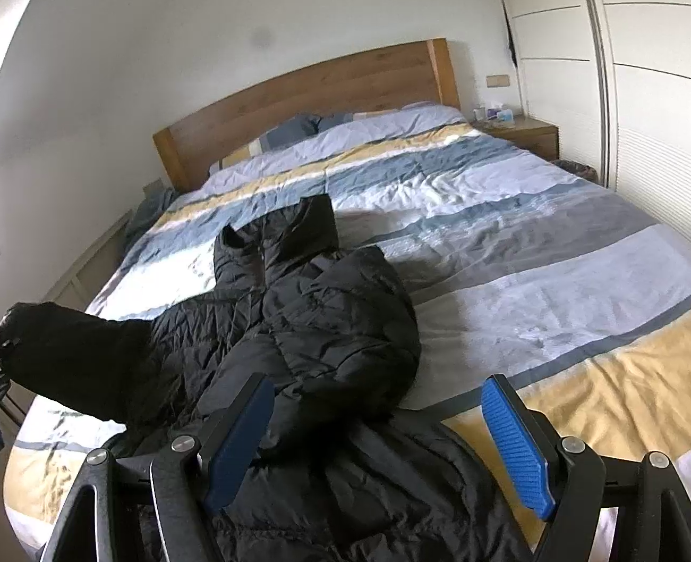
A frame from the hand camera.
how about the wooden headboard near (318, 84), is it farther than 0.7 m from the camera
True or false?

true

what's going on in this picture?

a robot gripper is in front of a black puffer jacket lying on a bed with striped bedding in a bedroom.

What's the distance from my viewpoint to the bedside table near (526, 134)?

The bedside table near (526, 134) sits about 1.53 m away.

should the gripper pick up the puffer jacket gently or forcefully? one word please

gently

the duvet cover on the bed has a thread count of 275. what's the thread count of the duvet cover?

the duvet cover has a thread count of 275.

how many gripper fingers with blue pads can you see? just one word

two

